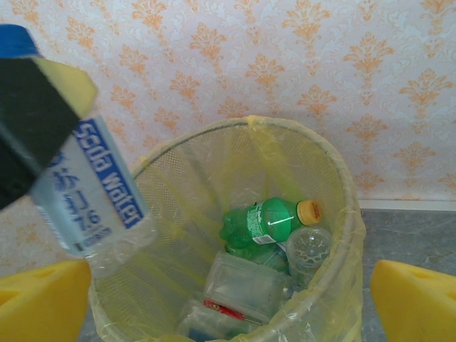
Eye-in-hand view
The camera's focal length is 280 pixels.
Q1. How far is it, along the gripper's heading, from the fingertips to the green bottle at (268, 222)?
(a) 23 cm (b) 49 cm (c) 73 cm (d) 34 cm
A1. (a)

Q2. For alignment with the yellow-orange cap at (309, 209), what lateral step should the arm take?
(a) right 10 cm (b) left 10 cm
A2. (a)

Q3. Does the hand's line of travel pass the bin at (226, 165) at a distance of 4 cm or less?
(a) No (b) Yes
A3. (a)

Q4. Figure out the distance from the fingertips to the blue cap at (16, 42).
(a) 11 cm (b) 18 cm
A4. (b)

